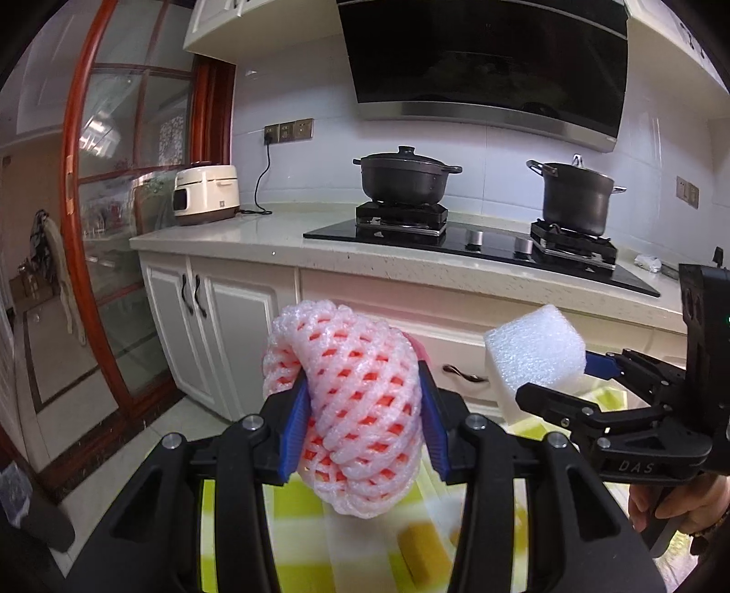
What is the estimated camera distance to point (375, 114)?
2.742 ft

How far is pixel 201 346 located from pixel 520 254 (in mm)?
926

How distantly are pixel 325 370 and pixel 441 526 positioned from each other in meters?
0.274

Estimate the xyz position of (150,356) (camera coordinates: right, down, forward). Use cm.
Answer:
(-104.0, 27.5, 106.4)

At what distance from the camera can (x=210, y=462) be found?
2.47 inches

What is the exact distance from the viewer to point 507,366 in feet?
0.544

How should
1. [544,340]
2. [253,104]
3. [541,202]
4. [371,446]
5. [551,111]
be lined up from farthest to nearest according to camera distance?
1. [253,104]
2. [541,202]
3. [551,111]
4. [544,340]
5. [371,446]

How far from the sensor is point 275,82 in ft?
3.119

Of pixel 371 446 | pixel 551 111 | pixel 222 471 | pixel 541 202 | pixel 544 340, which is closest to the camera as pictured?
pixel 222 471

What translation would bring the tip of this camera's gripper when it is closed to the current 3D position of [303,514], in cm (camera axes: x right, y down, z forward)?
(-6.6, 20.1, 10.8)

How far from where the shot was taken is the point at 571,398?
0.116 metres

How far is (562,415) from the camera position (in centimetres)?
11.2

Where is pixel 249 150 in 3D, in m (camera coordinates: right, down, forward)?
(-0.537, -0.708, 1.114)

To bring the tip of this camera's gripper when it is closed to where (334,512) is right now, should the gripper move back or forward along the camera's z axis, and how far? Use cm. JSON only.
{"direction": "forward", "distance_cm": 11.4}

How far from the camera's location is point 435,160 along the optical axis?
24.08 inches

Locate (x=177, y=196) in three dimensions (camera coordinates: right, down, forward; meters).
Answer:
(-0.709, -0.397, 0.850)

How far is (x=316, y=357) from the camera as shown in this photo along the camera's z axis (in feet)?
0.324

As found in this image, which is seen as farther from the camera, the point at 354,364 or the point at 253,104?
the point at 253,104

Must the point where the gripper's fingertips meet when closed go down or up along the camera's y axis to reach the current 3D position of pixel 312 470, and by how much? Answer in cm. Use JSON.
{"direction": "down", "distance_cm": 3.2}

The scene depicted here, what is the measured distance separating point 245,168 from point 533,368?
54.32 inches

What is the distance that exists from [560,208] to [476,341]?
0.396 metres

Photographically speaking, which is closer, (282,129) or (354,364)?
(354,364)

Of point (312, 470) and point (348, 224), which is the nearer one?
point (312, 470)

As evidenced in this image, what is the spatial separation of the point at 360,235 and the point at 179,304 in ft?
2.091

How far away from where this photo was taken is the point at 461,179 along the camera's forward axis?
0.880m

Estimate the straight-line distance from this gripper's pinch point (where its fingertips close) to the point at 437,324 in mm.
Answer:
388

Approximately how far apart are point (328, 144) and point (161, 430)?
4.669 feet
